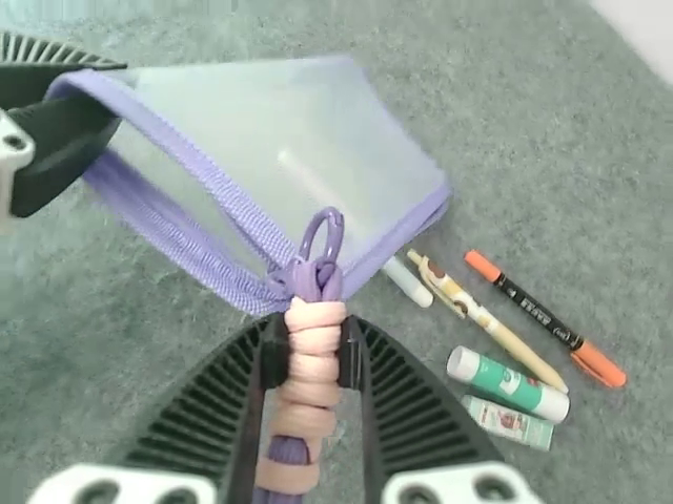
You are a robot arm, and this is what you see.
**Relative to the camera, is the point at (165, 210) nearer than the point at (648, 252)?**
yes

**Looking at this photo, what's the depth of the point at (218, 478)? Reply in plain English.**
Its depth is about 7.9 cm.

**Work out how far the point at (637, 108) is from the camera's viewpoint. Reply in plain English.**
I'd estimate 39.3 cm.

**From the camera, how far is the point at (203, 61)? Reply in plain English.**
That's 34.3 cm.

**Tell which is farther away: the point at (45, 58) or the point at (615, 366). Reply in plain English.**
The point at (615, 366), it's more distant.

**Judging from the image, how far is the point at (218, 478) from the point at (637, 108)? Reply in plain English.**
Roughly 44.2 cm.

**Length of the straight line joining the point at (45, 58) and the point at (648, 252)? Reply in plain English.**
Straight line: 40.4 cm.

